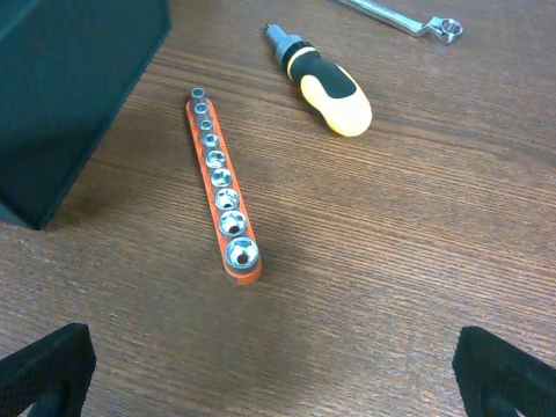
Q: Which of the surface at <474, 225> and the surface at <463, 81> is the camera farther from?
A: The surface at <463, 81>
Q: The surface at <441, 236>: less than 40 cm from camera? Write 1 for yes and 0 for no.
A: 1
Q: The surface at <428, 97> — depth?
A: 26.0 cm
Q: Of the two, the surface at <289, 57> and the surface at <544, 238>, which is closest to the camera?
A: The surface at <544, 238>
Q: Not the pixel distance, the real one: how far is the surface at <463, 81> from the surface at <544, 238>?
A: 12.4 cm
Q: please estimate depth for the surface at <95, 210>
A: 20.5 cm
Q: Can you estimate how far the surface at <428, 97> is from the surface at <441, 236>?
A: 10.7 cm
